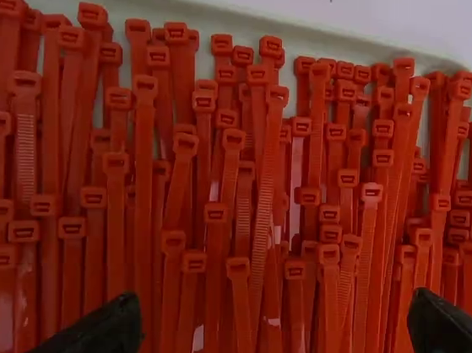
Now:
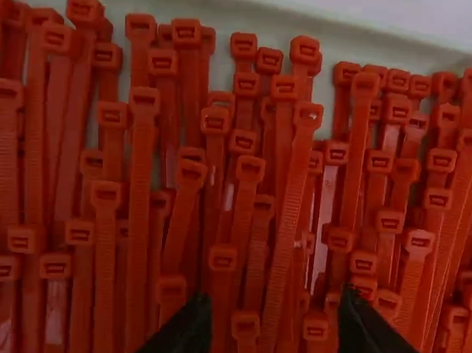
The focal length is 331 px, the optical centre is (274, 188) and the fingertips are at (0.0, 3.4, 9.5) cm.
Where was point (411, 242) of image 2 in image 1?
[365, 193]
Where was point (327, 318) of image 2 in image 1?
[304, 259]
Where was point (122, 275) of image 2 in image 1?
[130, 233]
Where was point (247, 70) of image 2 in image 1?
[226, 63]
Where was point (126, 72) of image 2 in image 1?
[125, 66]
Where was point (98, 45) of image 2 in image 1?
[103, 44]
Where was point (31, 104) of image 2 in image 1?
[47, 92]
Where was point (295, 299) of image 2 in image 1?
[276, 245]
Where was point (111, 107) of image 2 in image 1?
[118, 91]
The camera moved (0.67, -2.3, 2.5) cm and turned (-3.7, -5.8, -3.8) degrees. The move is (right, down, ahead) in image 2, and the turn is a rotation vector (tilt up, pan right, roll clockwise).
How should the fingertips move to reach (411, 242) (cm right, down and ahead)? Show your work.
Same point in image 1: (365, 193)
Lens distortion: small
With the camera's turn undone = (365, 193) rotated by (3.7, 5.8, 3.8) degrees = (402, 179)
Shift in y = 179 - 242 = -63 px
Pixels from centre = 179 - 188 = -9 px
Depth = (focal length × move down - pixels from centre × move ahead) / shift = (331 × (-2.3) - (-9) × 2.5) / (-63) = (-761.3 - (-22.5)) / (-63) = -738.8 / (-63) = 11.7 cm
Right of the camera = (x - centre x) × depth / focal length = (411 - 274) × 11.7 / 331 = 4.8 cm
Down from the camera = (y - centre y) × depth / focal length = (242 - 188) × 11.7 / 331 = 1.9 cm
Offset = (right, down, depth) - fingertips = (4.8, 1.9, 11.7) - (0.0, 3.4, 9.5) = (4.8, -1.5, 2.2) cm
Is that point where the fingertips would close? no
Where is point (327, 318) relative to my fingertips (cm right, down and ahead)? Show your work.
Same point in image 1: (304, 259)
Lens distortion: small
With the camera's turn undone = (304, 259) rotated by (3.7, 5.8, 3.8) degrees = (334, 241)
Shift in y = 241 - 318 = -77 px
Pixels from centre = 241 - 188 = 53 px
Depth = (focal length × move down - pixels from centre × move ahead) / shift = (331 × (-2.3) - 53 × 2.5) / (-77) = (-761.3 - 132.5) / (-77) = -893.8 / (-77) = 11.6 cm
Right of the camera = (x - centre x) × depth / focal length = (327 - 274) × 11.6 / 331 = 1.9 cm
Down from the camera = (y - centre y) × depth / focal length = (318 - 188) × 11.6 / 331 = 4.6 cm
Offset = (right, down, depth) - fingertips = (1.9, 4.6, 11.6) - (0.0, 3.4, 9.5) = (1.9, 1.2, 2.1) cm
Is that point where the fingertips would close? no
